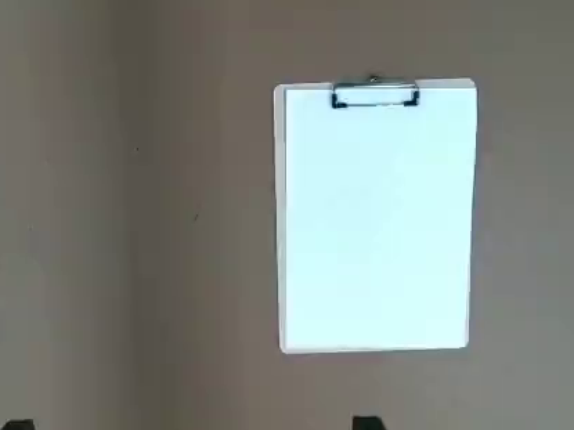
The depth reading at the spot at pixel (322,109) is 0.605 metres.
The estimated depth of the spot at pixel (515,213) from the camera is 0.638 metres.
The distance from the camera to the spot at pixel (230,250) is 0.612 metres.
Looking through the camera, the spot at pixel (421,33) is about 0.607 metres away.
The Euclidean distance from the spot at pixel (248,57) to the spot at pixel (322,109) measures 0.100 metres.
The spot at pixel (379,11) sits 0.600 metres from the camera.
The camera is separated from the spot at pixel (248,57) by 0.592 metres.
